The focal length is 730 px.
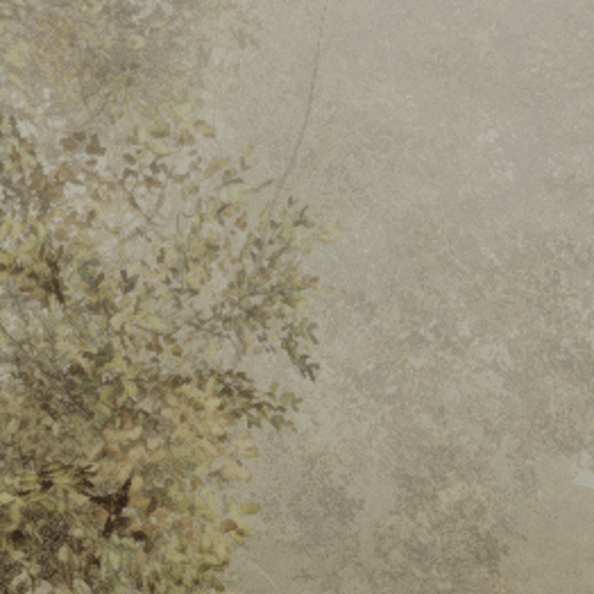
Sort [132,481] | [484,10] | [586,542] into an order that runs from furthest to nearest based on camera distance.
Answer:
[586,542]
[484,10]
[132,481]

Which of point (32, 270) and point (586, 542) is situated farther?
point (586, 542)

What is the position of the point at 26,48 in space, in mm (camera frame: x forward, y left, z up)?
(5459, 2205, 2027)

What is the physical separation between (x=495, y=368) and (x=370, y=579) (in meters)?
6.02

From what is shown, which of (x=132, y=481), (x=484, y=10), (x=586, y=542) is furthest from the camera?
(x=586, y=542)

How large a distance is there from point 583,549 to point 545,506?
1938 mm

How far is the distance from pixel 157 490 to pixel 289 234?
2.19m

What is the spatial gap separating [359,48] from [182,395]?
41.9ft

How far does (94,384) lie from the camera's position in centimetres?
519

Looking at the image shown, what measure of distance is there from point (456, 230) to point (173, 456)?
44.1 ft

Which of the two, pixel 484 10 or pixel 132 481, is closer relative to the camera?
pixel 132 481

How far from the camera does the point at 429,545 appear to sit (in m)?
14.4

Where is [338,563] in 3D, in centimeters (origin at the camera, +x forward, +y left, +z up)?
(1502, -70, -485)

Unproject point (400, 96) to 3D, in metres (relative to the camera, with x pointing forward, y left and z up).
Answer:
(14.98, -2.13, 4.30)

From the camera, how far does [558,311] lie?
1435 cm

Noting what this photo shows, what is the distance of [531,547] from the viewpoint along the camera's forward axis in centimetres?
1657

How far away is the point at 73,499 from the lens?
14.5ft

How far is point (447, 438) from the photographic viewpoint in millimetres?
16245

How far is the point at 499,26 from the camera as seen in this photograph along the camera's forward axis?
609 inches

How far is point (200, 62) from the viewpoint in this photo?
9177 mm

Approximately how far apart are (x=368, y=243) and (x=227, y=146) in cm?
955

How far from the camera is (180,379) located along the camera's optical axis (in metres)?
5.49
